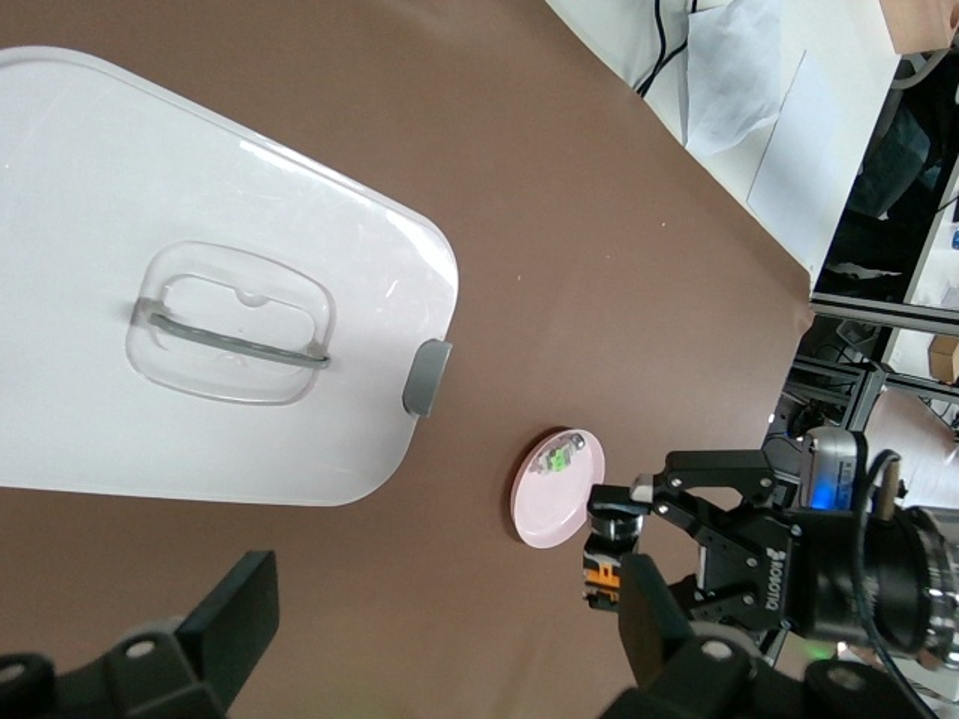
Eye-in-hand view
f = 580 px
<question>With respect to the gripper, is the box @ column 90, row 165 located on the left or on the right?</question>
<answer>left</answer>
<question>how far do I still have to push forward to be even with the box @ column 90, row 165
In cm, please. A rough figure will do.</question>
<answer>15</answer>
